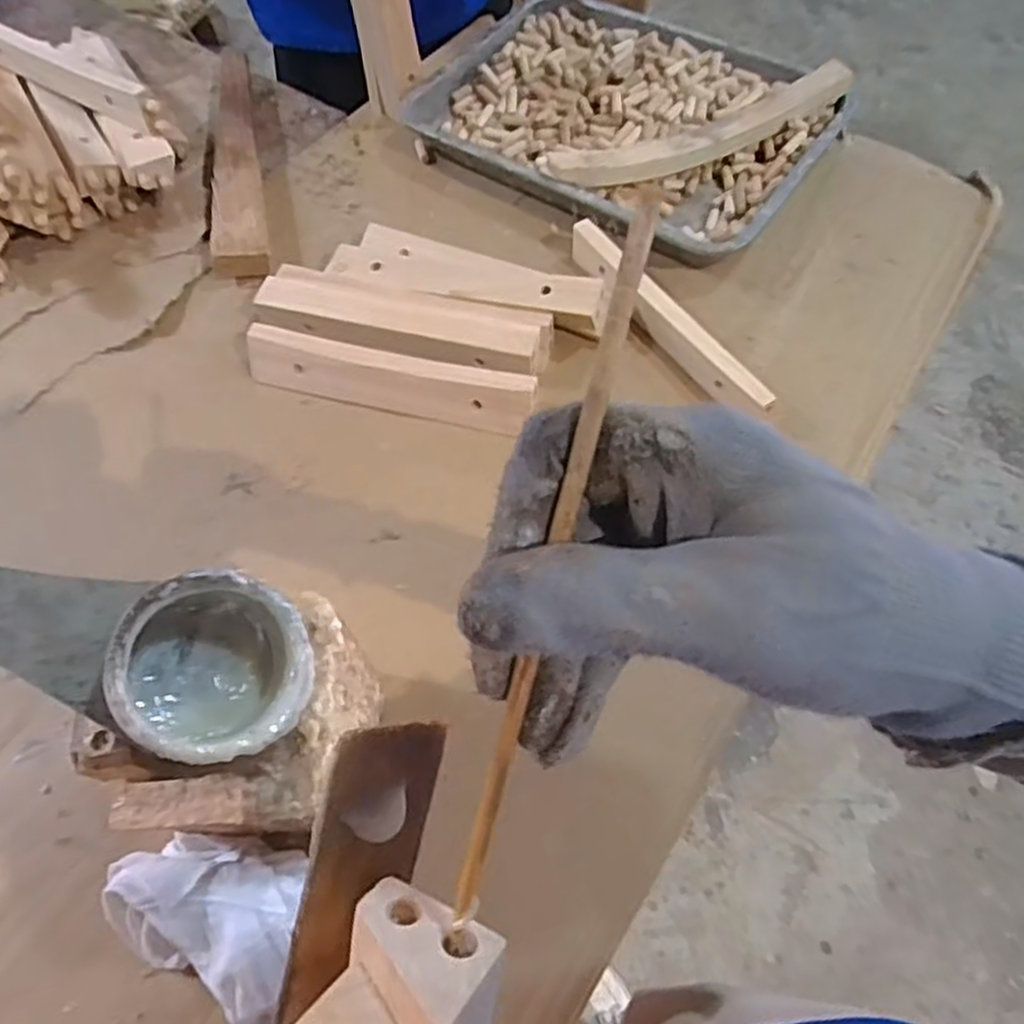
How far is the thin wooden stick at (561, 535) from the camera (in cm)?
17.3
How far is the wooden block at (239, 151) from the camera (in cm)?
77.6
